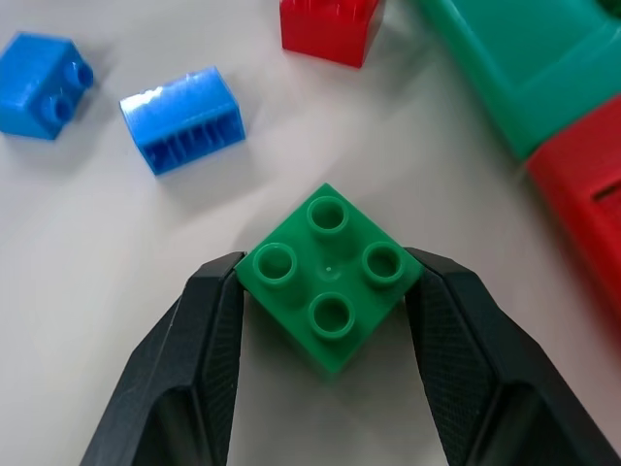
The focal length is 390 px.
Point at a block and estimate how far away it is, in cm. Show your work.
Location: (328, 274)
Opposite edges: (273, 231), (379, 323)
Span in the image = √((379 - 273)² + (323 - 231)²) = 140 px
Real span ≈ 3.2 cm
Depth = focal length · real span / span in the image = 390 · 3.2 / 140 = 8.9 cm
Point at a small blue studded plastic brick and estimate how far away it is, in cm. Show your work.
Location: (46, 77)
Opposite edges: (37, 136), (51, 36)
Span in the image = √((51 - 37)² + (136 - 36)²) = 101 px
Real span ≈ 3.3 cm
Depth = focal length · real span / span in the image = 390 · 3.3 / 101 = 12.7 cm
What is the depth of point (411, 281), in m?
0.09
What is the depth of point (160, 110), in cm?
11.2
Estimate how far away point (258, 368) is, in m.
0.09
